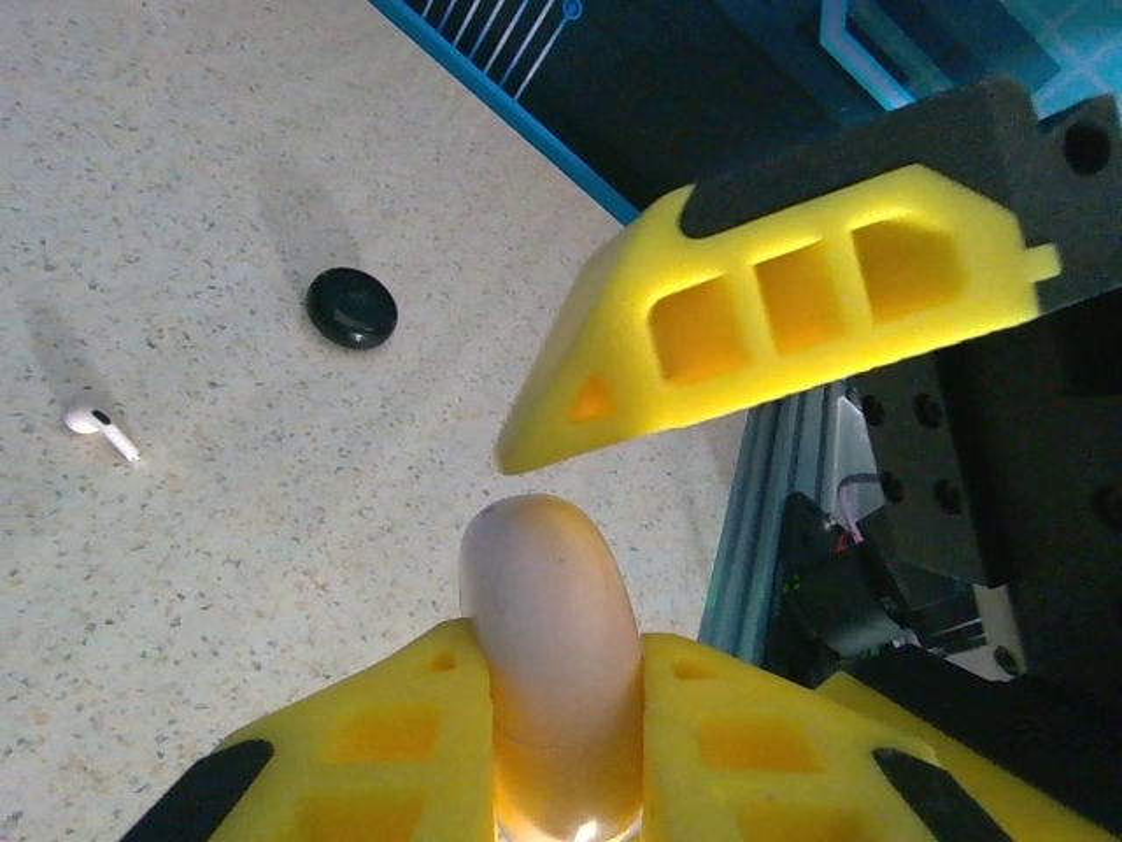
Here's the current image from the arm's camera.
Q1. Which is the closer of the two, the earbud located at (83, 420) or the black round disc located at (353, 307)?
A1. The earbud.

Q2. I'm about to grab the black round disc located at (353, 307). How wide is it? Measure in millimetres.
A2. About 47 millimetres.

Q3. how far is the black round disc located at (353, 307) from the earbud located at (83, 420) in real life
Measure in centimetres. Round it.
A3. About 14 centimetres.

